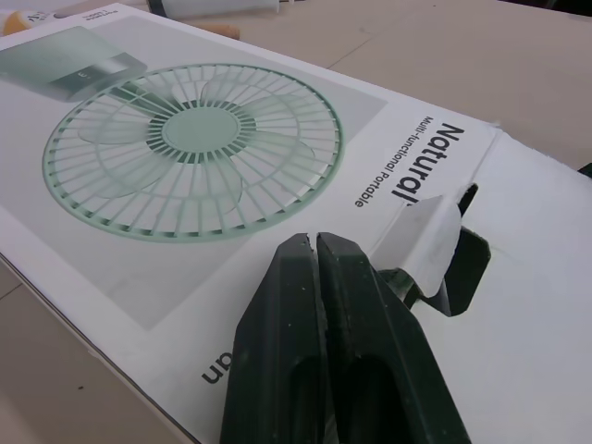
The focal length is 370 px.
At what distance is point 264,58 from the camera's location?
182 millimetres

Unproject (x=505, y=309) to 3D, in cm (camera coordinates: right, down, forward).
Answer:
(6.0, 2.6, 10.2)

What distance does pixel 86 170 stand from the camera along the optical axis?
0.125 metres

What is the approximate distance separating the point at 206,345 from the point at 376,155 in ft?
0.304

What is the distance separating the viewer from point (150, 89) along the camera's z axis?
0.524 ft

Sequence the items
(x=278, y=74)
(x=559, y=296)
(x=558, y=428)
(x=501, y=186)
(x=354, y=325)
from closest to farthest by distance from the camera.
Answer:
(x=354, y=325), (x=558, y=428), (x=559, y=296), (x=501, y=186), (x=278, y=74)

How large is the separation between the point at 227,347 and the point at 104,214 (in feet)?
0.202

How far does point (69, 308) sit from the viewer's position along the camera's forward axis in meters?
0.094

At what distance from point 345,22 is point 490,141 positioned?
0.346 meters

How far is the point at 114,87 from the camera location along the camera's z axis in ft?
0.524

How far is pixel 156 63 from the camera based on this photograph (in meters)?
0.177

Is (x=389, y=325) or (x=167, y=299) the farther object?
(x=167, y=299)

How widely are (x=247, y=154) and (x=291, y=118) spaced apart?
0.090 ft

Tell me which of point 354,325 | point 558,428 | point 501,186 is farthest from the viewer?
point 501,186

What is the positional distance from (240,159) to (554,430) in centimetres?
12.0

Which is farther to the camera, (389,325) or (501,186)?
(501,186)

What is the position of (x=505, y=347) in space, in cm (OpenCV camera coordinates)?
(5.6, 3.4, 9.5)

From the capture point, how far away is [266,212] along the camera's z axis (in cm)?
11.9

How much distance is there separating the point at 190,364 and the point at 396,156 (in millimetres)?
103

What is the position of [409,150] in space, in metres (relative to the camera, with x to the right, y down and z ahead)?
(0.045, -0.028, 0.143)

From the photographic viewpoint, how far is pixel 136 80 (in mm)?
165

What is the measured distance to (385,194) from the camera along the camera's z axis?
0.127 meters

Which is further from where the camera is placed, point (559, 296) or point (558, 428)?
point (559, 296)
